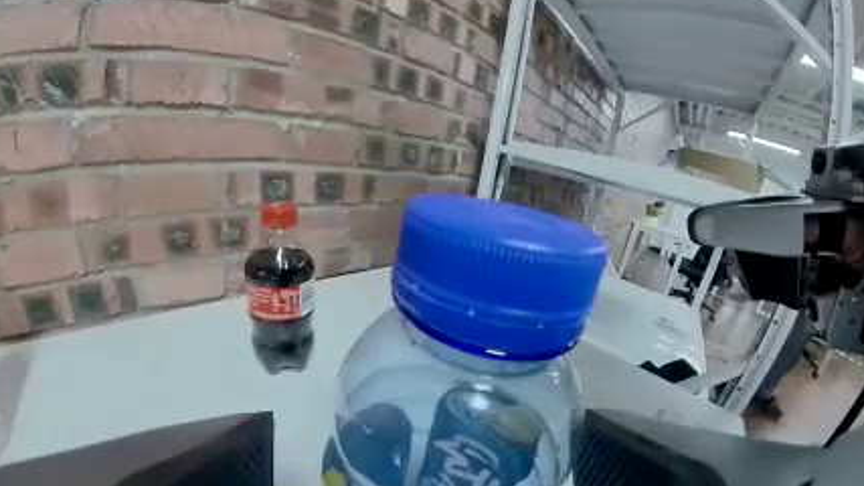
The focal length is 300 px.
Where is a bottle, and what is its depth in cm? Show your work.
Pixel: (280, 268)
Edges: (247, 287), (312, 287)
Span in pixels = 312 - 247 = 65 px
True span ≈ 5.4 cm
Depth = focal length × true span / span in pixels = 300 × 5.4 / 65 = 24.9 cm
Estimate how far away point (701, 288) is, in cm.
103.5
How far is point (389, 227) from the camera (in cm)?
54.8
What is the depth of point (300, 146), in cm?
38.2
